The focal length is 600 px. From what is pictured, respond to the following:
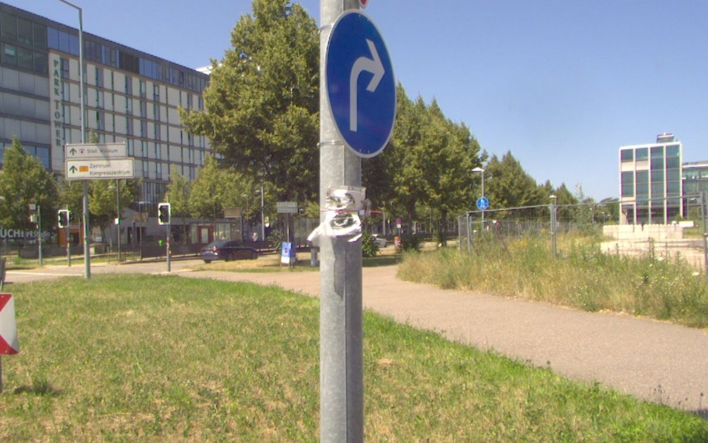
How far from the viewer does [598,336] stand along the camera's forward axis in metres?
8.76

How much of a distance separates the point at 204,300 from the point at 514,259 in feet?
27.0

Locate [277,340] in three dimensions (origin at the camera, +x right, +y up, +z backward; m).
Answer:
(-1.00, -1.47, -7.65)

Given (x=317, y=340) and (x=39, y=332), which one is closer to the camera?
(x=317, y=340)

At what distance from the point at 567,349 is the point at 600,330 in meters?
1.50

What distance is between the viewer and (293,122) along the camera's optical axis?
27.6 m

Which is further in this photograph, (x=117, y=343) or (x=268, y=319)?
(x=268, y=319)

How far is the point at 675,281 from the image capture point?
11.0m

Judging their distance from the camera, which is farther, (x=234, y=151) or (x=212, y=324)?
(x=234, y=151)

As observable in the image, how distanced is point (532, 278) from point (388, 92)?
36.7 ft

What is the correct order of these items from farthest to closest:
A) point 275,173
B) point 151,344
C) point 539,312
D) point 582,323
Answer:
point 275,173, point 539,312, point 582,323, point 151,344

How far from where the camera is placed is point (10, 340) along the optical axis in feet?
15.1

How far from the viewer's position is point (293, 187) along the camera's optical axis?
27833mm

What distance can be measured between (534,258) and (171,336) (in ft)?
29.9

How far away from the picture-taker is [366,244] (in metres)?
40.4

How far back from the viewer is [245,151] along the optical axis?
28.0m

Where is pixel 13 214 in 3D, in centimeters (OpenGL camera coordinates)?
(-3197, 64, -5295)

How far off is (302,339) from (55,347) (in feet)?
9.73

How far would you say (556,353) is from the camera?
25.1ft

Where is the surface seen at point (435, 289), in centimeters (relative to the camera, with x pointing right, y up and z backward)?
(201, -167, -1559)

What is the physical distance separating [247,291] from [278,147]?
40.3 ft

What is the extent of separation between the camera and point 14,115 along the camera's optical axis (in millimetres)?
68523

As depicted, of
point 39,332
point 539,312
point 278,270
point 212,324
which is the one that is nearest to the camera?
point 39,332
